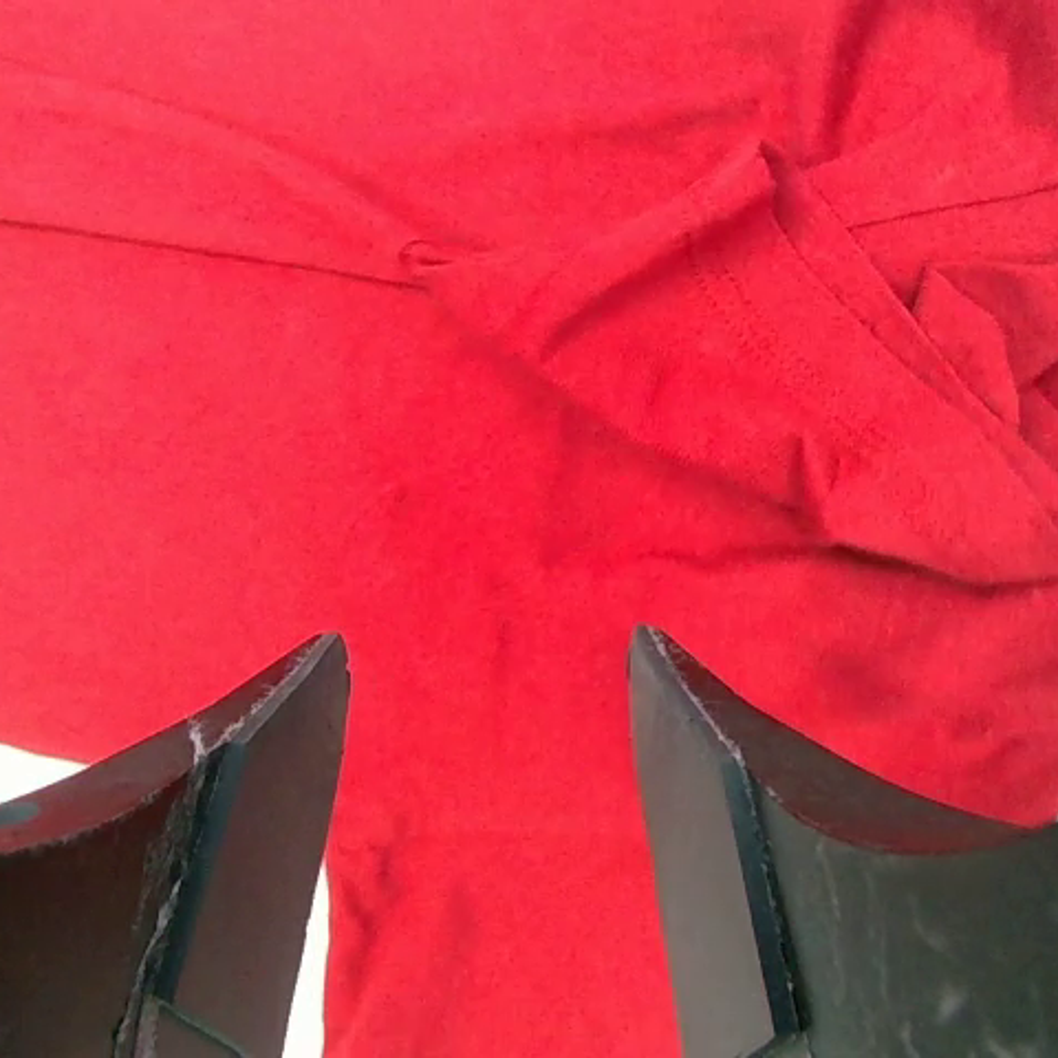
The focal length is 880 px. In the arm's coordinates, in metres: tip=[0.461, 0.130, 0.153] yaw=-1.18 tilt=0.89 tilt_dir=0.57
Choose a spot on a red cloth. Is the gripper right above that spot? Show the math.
Red cloth: pixel (477, 340)
Spot straight below the gripper: (586, 597)
Gap right in the picture ≈ -0.032 m
Gap up in the picture ≈ 0.078 m
Picture right, in the arm's axes = (cos(yaw), sin(yaw)) = (cos(-1.18), sin(-1.18)) = (0.381, -0.925)
Picture up, in the arm's axes = (-sin(yaw), cos(yaw)) = (0.925, 0.381)
Move = gap right · picture right + gap up · picture up = -0.032 · (0.381, -0.925) + 0.078 · (0.925, 0.381) = (0.060, 0.059) m
Goal = tip + move = (0.461, 0.130) + (0.060, 0.059) = (0.521, 0.189) m
Length of the move = √(0.060² + 0.059²) = 0.084 m
Lined up (within 0.02 m)? 0.084 ≥ 0.02, so no
